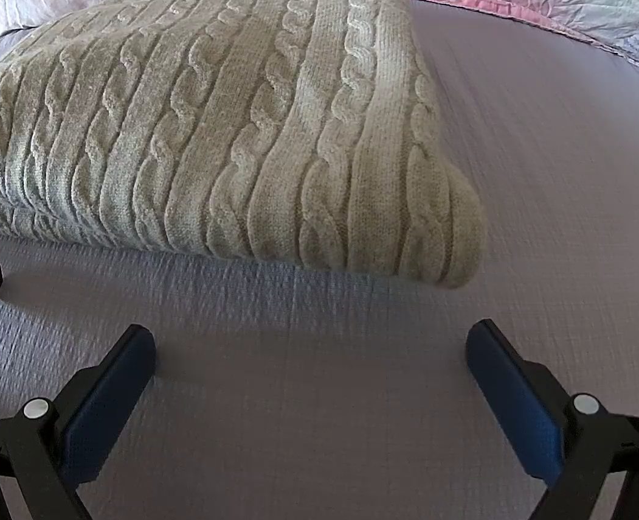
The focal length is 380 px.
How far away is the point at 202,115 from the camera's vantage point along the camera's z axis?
106 millimetres

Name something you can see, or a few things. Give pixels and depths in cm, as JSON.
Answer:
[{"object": "sheet", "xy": [587, 190], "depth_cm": 15.7}]

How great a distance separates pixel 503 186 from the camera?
0.154 m

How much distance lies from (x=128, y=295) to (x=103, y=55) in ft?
0.300

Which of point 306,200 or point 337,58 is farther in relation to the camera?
point 337,58

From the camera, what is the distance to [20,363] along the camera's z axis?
103mm

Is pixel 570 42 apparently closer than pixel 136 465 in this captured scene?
No

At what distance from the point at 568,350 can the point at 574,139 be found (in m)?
0.136

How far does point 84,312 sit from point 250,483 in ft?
0.275

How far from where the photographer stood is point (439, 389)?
10.9 centimetres

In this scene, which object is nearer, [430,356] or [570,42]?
[430,356]

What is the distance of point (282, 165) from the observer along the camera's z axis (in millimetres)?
97

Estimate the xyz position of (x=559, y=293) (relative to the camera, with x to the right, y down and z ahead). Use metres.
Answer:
(0.096, 0.016, 0.128)

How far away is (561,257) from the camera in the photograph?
5.36 inches

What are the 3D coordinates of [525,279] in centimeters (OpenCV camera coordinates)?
(8.1, 0.9, 13.0)

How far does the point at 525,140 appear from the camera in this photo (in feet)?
0.567

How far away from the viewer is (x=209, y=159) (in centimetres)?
10.1

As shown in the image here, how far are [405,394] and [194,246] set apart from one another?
77 millimetres
